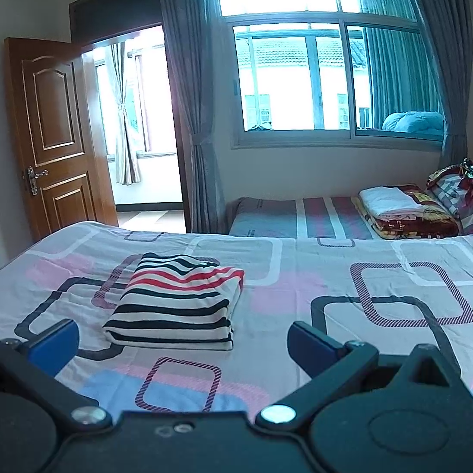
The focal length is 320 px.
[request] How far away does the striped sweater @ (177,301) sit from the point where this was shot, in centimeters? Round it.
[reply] ~56 cm
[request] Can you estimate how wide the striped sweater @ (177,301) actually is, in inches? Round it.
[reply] ~8 in
